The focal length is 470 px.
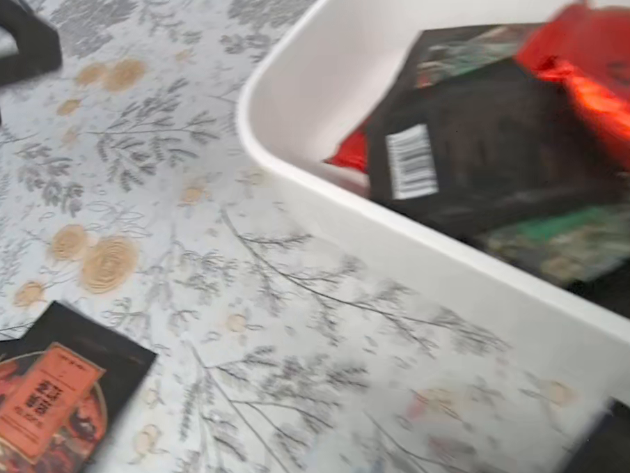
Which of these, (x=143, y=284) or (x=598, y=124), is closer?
(x=598, y=124)

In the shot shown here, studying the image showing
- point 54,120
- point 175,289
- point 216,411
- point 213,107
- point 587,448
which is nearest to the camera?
point 587,448

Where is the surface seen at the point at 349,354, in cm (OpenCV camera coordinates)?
(1.3, 5.0, 21.8)

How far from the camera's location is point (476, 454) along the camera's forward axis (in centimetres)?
19.0

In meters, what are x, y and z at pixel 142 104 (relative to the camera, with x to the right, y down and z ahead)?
(-0.135, -0.096, 0.347)

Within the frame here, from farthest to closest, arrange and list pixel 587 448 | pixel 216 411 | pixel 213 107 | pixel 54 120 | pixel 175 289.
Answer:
pixel 54 120 > pixel 213 107 > pixel 175 289 > pixel 216 411 > pixel 587 448

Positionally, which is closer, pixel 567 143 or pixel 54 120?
pixel 567 143

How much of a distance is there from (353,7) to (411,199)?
11.4 cm

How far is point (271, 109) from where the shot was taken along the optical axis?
0.780ft

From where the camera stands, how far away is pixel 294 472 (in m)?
0.19

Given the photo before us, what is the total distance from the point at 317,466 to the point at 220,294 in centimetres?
9.4

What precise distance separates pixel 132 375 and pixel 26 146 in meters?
0.23

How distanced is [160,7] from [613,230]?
39.3cm

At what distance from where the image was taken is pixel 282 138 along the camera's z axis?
0.25 meters

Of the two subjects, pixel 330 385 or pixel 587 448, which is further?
pixel 330 385

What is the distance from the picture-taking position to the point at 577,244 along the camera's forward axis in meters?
0.19

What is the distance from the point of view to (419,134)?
232 mm

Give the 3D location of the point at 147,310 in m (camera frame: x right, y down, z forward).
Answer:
(-0.094, 0.038, 0.246)

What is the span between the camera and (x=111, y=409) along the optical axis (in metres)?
0.21

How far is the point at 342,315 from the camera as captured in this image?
22.8 cm

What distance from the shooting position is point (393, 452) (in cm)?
19.4

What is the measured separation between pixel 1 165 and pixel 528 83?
362mm

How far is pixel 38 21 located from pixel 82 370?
0.15 metres
